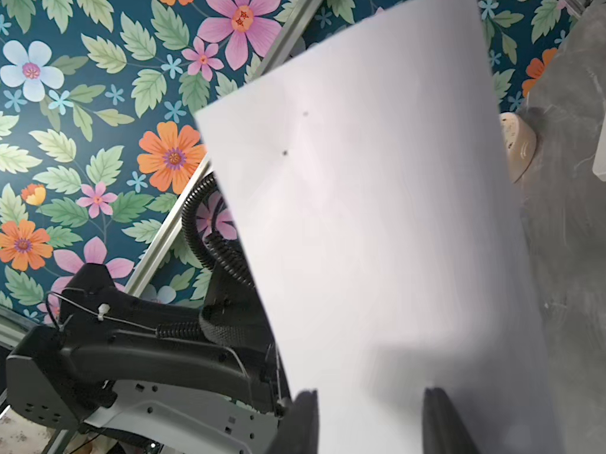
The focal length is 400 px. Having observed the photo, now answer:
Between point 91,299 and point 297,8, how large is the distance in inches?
18.47

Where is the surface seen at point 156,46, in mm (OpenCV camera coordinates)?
(-231, -275, 654)

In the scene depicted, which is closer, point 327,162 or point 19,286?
point 327,162

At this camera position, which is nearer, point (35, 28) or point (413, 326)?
point (413, 326)

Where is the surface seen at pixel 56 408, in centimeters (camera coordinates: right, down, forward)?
(-21.2, 14.6, 40.1)

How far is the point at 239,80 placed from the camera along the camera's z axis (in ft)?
2.204

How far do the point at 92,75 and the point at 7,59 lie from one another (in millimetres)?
119

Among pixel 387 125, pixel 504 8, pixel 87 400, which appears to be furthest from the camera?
pixel 504 8

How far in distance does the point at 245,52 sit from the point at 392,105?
63.5 cm

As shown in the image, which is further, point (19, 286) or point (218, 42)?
point (19, 286)

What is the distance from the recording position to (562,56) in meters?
0.578

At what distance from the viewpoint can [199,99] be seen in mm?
684

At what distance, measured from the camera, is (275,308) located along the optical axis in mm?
120

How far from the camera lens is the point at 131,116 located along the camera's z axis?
69.3 cm

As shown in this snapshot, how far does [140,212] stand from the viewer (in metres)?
0.754

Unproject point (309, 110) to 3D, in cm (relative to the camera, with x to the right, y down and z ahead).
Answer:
(0.2, -2.6, 9.3)

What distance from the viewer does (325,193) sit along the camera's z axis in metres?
0.098

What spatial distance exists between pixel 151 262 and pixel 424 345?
0.745 meters

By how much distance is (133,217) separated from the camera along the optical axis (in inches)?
29.79

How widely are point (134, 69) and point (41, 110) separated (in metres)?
0.159

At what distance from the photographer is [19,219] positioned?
2.468 ft

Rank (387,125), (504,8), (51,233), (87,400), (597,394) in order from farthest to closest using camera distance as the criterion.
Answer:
(51,233) > (504,8) > (87,400) > (597,394) > (387,125)

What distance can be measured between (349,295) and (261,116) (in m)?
0.049
